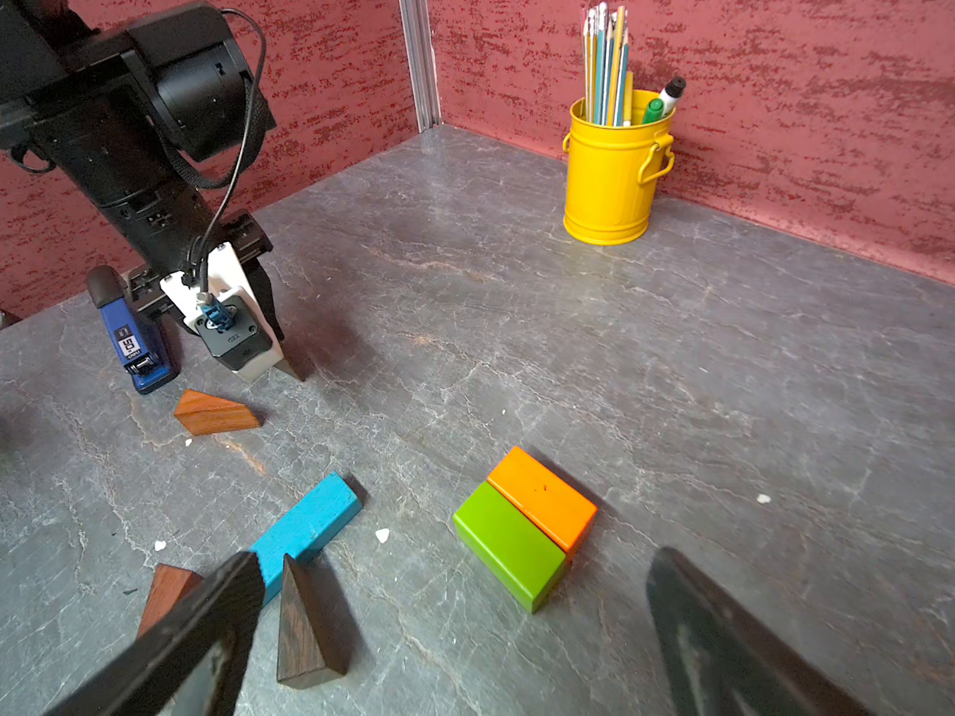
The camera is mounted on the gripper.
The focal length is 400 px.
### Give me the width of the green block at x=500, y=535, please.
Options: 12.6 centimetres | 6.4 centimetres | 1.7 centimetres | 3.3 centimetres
3.3 centimetres

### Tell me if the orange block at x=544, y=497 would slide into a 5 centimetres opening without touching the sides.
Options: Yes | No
Yes

